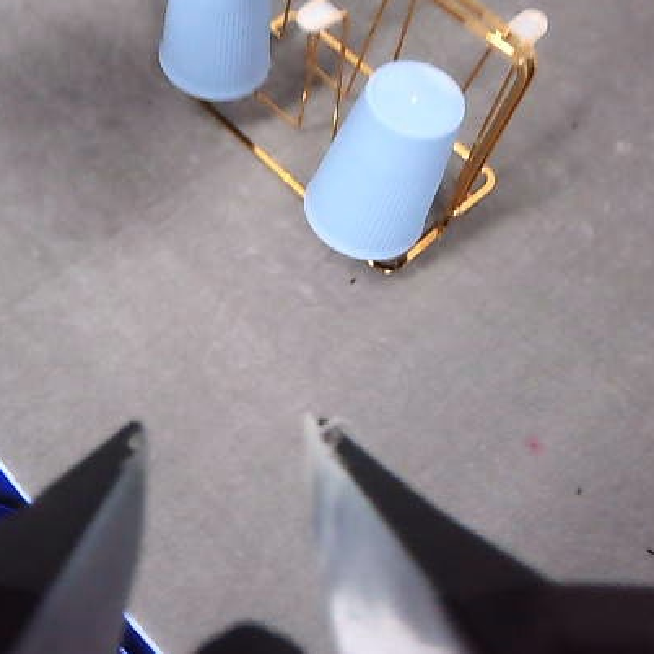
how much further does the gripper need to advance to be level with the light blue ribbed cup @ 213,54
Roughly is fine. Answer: Approx. 16 in.
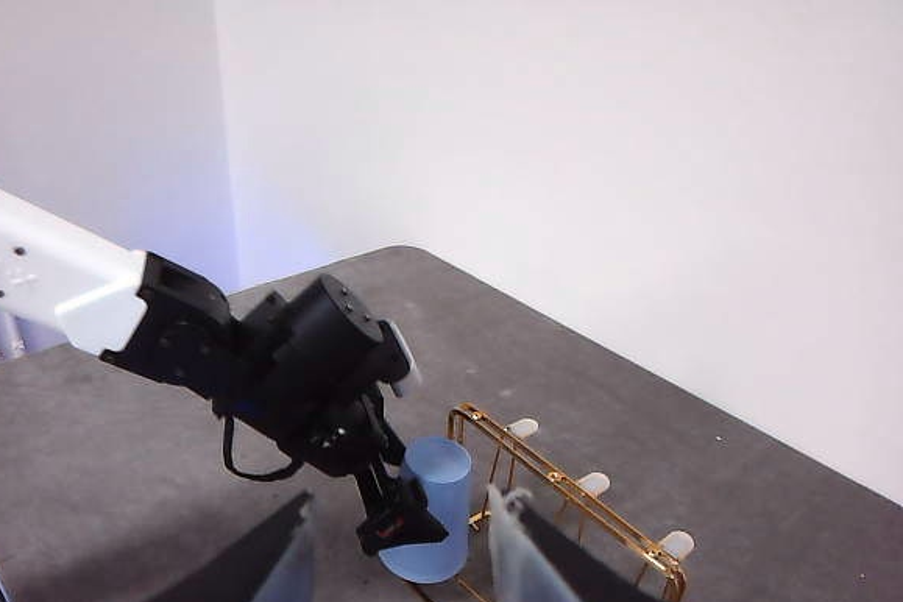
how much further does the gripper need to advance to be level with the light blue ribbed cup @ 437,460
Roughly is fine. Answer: Approx. 15 in.
